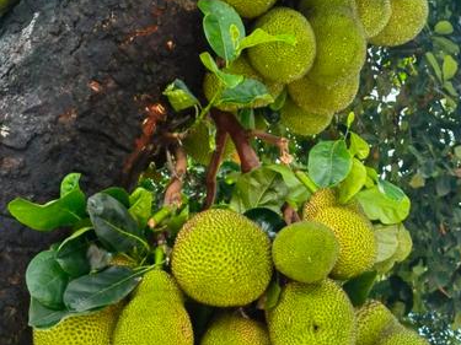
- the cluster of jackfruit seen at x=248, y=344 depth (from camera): 2.6 m
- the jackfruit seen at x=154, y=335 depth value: 2.6 m
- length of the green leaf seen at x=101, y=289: 0.2 m
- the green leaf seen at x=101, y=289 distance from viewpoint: 2.6 m
